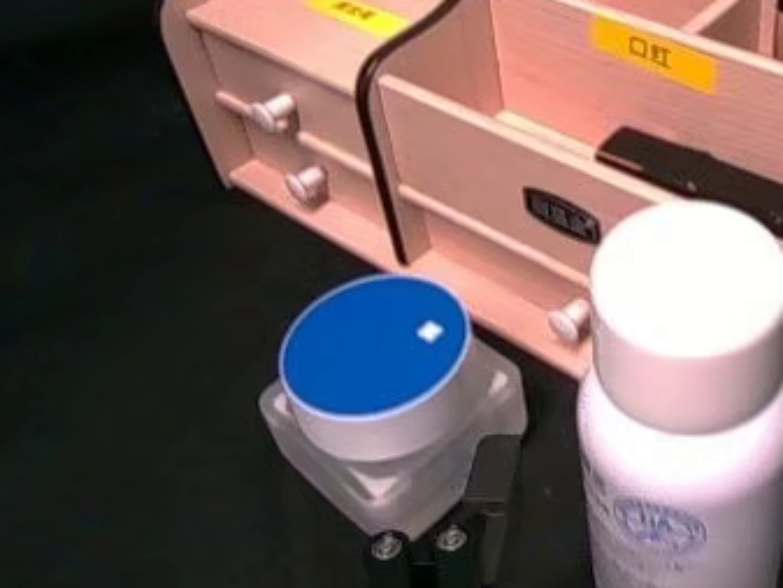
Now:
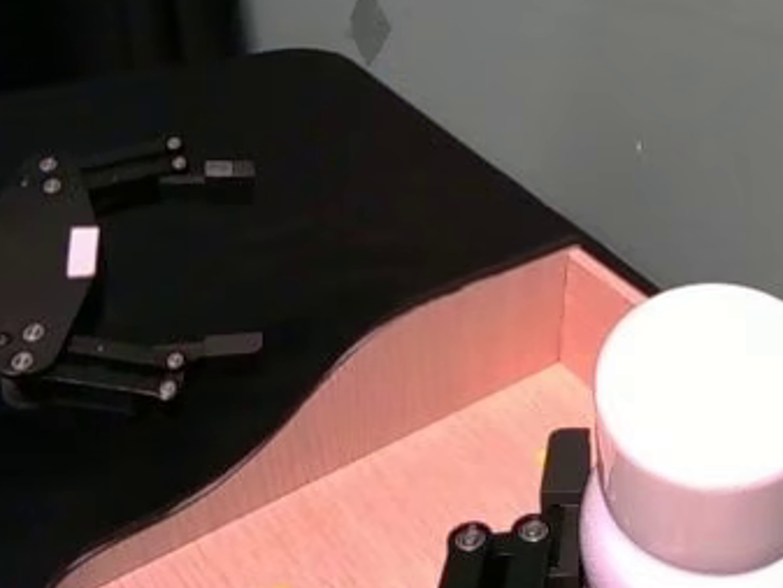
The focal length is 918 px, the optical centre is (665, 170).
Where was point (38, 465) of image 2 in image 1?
[85, 68]
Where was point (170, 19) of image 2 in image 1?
out of view
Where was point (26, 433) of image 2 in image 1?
[64, 54]
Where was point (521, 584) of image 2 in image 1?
on the gripper
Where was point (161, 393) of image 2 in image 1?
out of view
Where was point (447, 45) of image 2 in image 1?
out of view
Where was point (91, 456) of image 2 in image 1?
[126, 56]
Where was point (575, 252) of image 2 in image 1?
out of view
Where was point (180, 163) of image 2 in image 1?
out of view
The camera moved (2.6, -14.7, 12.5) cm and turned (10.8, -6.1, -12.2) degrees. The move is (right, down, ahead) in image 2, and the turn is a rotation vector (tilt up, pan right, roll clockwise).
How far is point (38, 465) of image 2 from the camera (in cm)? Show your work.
Same point in image 1: (85, 68)
Lens distortion: too large to triangulate
Depth ≈ 39.2 cm
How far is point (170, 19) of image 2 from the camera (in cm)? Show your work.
Same point in image 1: out of view, so can't triangulate
Depth ≈ 88.8 cm
